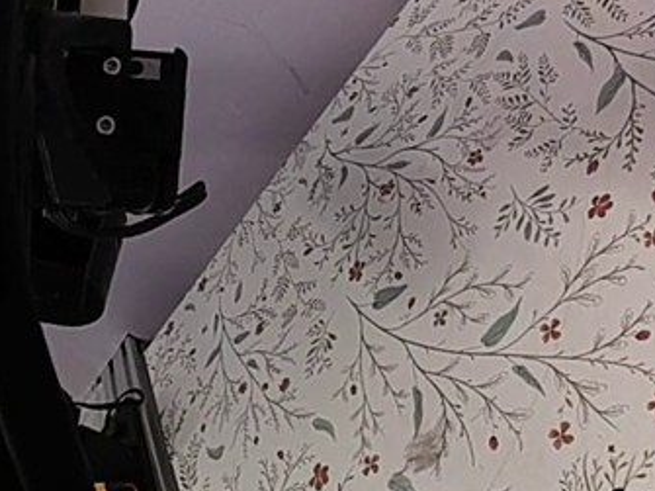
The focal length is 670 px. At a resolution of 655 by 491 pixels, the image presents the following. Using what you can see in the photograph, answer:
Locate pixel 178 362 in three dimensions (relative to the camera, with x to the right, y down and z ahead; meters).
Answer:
(-0.151, 0.120, 0.663)

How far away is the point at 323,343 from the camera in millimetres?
504

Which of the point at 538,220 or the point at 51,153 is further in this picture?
the point at 538,220

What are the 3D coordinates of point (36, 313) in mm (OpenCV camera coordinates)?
(-48, 12, 102)

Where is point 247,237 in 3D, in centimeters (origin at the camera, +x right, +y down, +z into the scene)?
(-8.4, -0.8, 69.3)

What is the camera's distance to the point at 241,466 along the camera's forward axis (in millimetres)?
499

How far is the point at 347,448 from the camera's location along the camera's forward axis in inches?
16.81

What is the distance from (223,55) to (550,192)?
434 millimetres

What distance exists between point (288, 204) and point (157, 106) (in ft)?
1.385

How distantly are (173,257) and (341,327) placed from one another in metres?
0.347

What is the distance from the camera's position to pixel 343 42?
2.466 ft

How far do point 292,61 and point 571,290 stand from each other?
483 millimetres

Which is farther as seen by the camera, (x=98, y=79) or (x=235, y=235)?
(x=235, y=235)

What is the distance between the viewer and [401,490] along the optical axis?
1.229 feet

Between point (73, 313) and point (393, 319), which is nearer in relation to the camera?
point (73, 313)

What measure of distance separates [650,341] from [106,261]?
289 millimetres

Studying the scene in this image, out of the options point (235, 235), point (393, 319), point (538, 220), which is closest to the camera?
point (538, 220)

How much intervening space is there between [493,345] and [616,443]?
0.345 ft

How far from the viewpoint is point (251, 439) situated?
507 mm

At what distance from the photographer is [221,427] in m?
0.548

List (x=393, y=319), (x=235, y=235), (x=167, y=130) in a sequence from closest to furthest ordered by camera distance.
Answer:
1. (x=167, y=130)
2. (x=393, y=319)
3. (x=235, y=235)

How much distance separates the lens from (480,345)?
15.25 inches

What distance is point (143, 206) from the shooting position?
0.756ft
